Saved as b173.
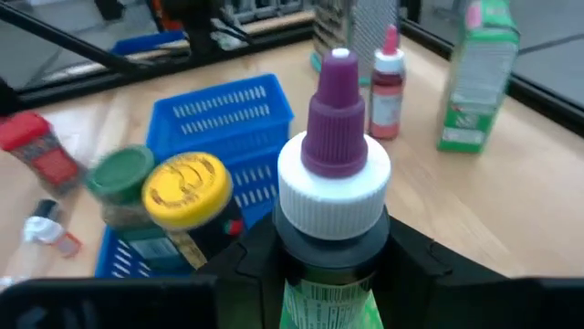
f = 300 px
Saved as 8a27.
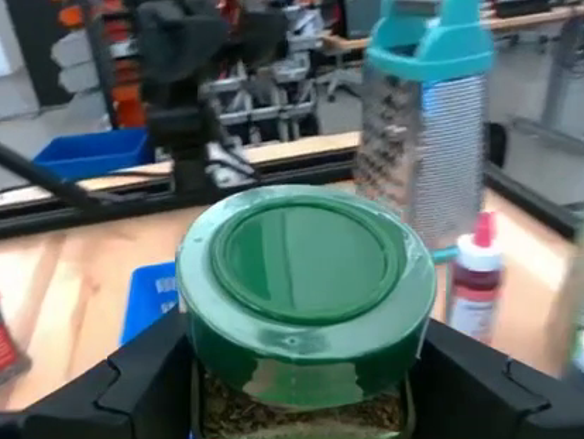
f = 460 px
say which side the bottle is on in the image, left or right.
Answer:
right
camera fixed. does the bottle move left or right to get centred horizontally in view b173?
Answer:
left
